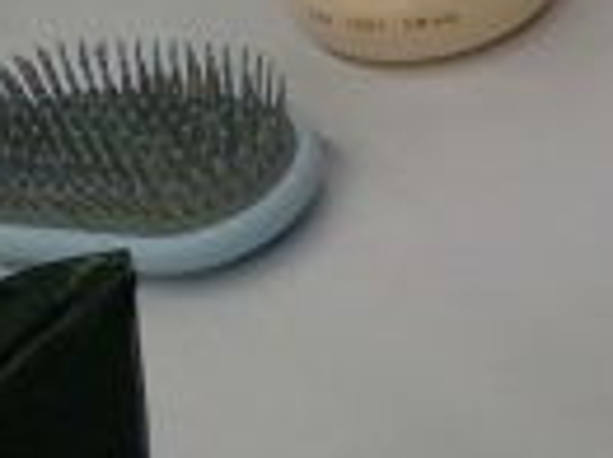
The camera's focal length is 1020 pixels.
Guess how far the spot at (264, 399) is from the lens. Roughly is fine. Use a full sentence.
Answer:
In this image, the depth of the spot at (264, 399) is roughly 261 millimeters.
Please verify whether the lens is less than 600 millimeters from the spot at (446, 44). Answer yes or no.
Answer:
yes
What's the camera depth reading for the spot at (526, 436)? Roughly is fine. Use a full sentence.
Answer:
The camera sees the spot at (526, 436) at a depth of 228 millimeters.
